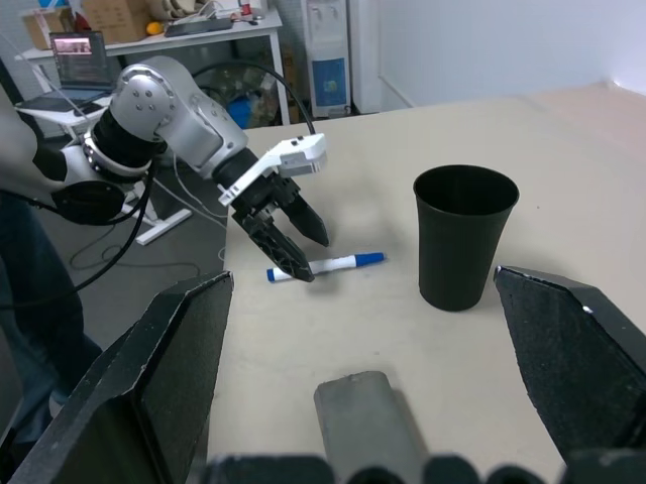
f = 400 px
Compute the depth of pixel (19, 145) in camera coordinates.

The camera is 34.5 cm from pixel (19, 145).

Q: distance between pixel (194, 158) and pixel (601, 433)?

My estimate is 36.4 cm.

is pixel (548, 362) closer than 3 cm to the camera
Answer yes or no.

no

